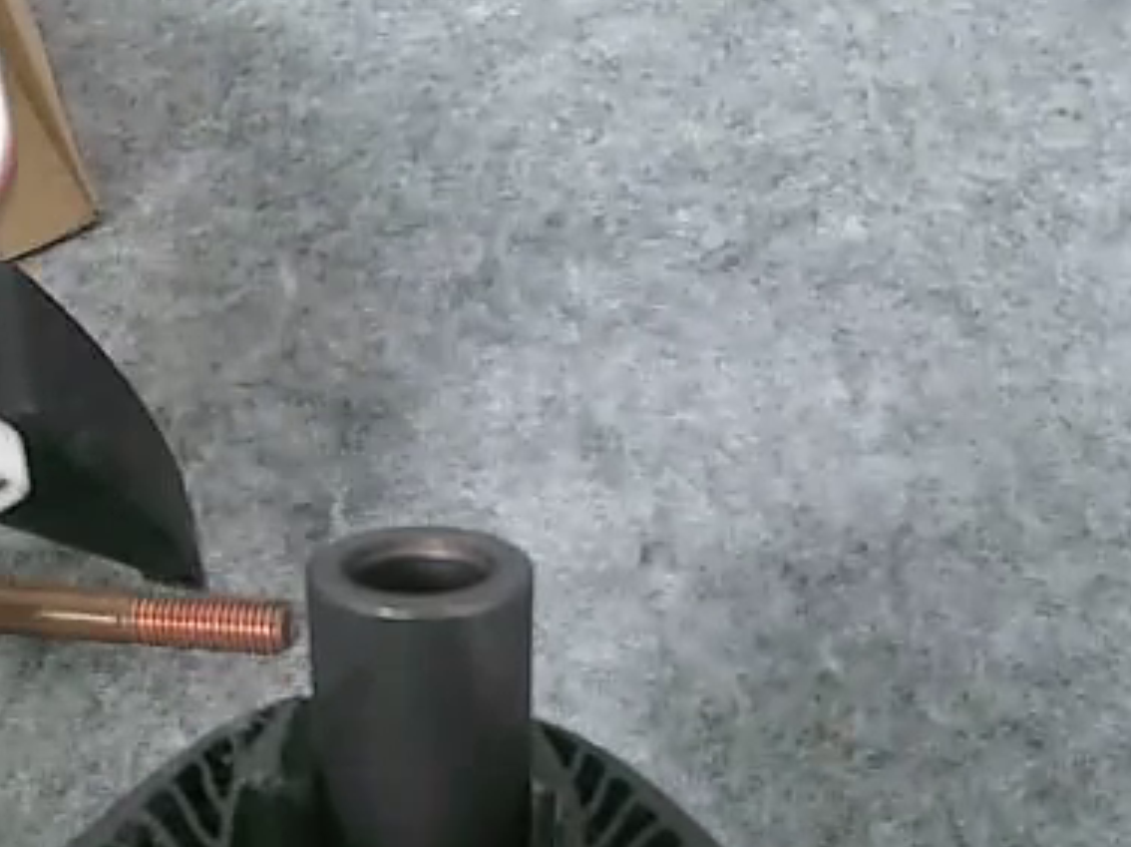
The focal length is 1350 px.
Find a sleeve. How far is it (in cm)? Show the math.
Pixel: (423, 689)
Opposite edges: (315, 755), (531, 755)
Size in pixels = 531 - 315 = 216 px
True size ≈ 2.0 cm
Depth = focal length * true size / size in pixels = 1350 * 2.0 / 216 = 12.5 cm
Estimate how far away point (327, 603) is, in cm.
11.6
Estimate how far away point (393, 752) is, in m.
0.12
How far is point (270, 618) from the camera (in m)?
0.24
